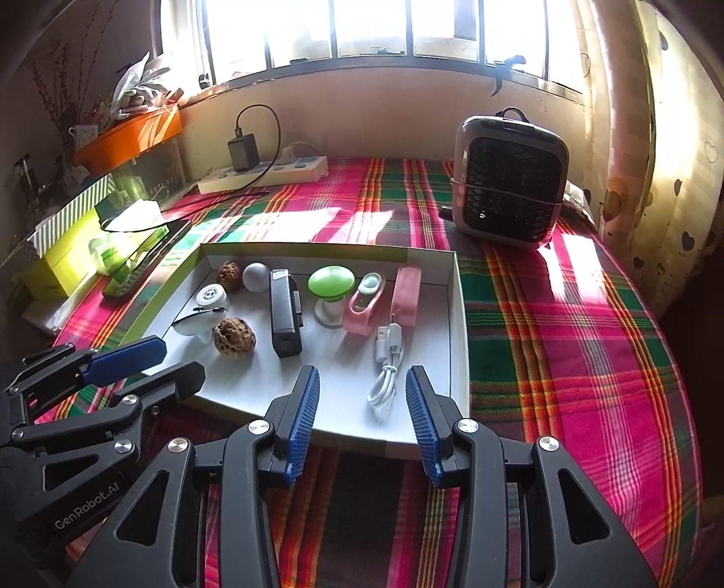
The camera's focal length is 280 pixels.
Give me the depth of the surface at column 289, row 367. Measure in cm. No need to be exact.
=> 18
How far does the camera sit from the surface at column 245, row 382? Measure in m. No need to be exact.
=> 0.17
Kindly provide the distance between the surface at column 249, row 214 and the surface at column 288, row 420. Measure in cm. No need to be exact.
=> 35
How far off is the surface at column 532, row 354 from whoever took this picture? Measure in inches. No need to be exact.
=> 7
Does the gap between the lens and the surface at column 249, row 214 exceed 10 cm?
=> Yes
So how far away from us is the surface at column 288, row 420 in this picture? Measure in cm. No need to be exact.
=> 8
